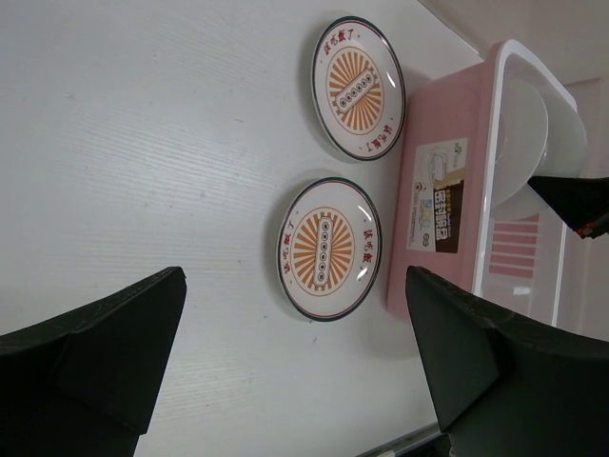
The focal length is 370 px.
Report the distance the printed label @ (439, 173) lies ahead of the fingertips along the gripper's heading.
around 29.4 cm
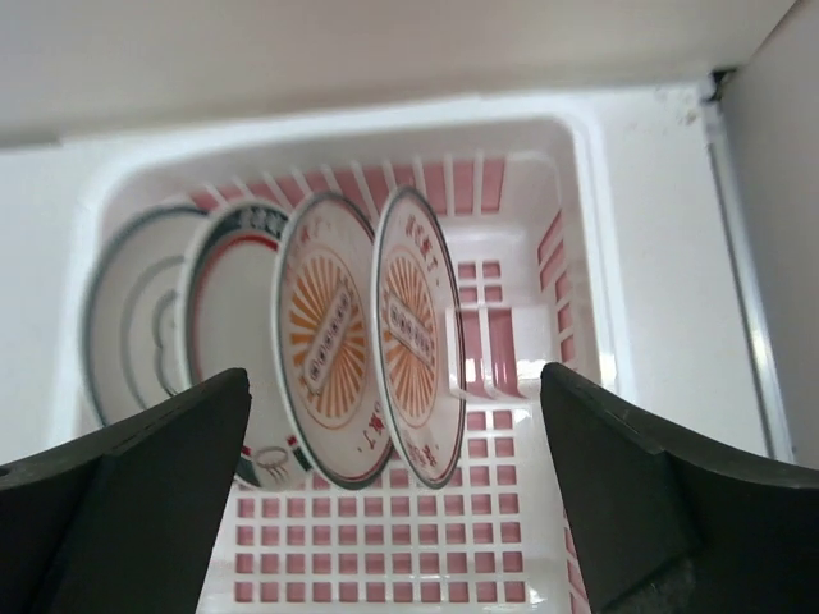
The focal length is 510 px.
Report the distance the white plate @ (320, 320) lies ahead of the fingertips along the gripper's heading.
around 10.5 cm
